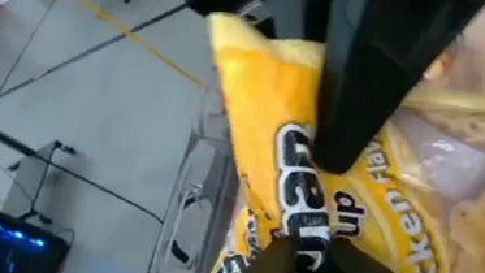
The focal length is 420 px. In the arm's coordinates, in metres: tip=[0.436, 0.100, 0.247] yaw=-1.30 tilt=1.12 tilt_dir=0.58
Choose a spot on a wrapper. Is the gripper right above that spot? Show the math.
Wrapper: pixel (392, 199)
Going straight down, the gripper lands at: (303, 250)
Offset right in the picture ≈ 0.021 m
Offset up in the picture ≈ 0.017 m
Picture right, in the arm's axes = (cos(yaw), sin(yaw)) = (cos(-1.30), sin(-1.30)) = (0.267, -0.964)
Picture up, in the arm's axes = (-sin(yaw), cos(yaw)) = (0.964, 0.267)
Move = offset right * picture right + offset up * picture up = 0.021 * (0.267, -0.964) + 0.017 * (0.964, 0.267) = (0.022, -0.016) m
Target = tip + move = (0.436, 0.100) + (0.022, -0.016) = (0.458, 0.084) m
Length of the move = sqrt(0.022^2 + (-0.016)^2) = 0.027 m
Lined up (within 0.02 m)? 0.027 >= 0.02, so no
